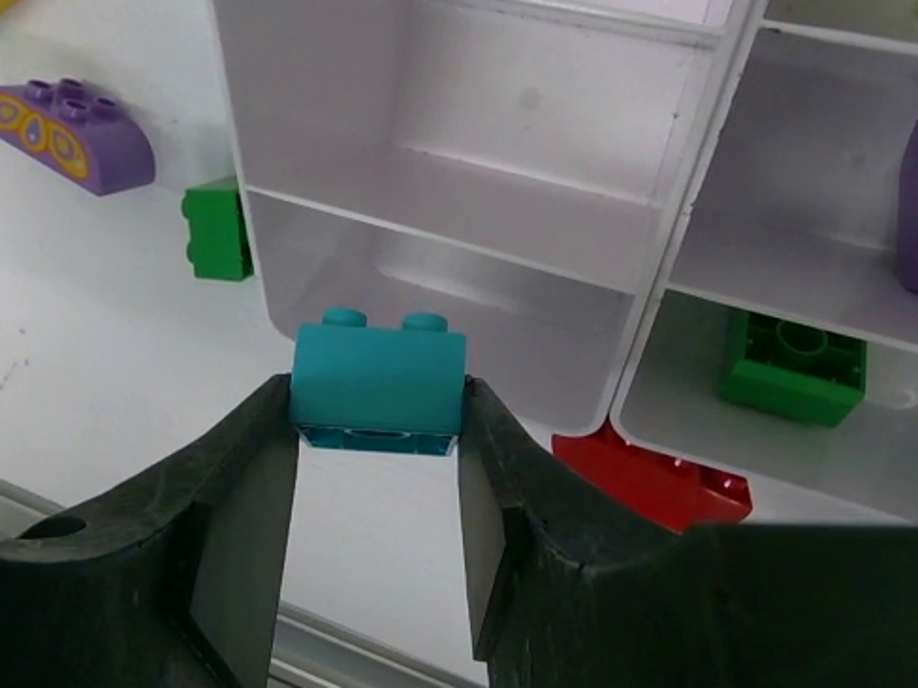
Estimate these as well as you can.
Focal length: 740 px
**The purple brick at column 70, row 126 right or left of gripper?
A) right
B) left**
B

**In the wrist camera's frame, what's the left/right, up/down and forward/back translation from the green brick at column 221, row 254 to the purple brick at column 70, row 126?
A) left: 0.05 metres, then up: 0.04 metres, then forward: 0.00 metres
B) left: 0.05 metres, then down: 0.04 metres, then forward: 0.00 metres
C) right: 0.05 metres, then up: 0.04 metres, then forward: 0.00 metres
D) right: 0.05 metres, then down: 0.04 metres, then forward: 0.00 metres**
A

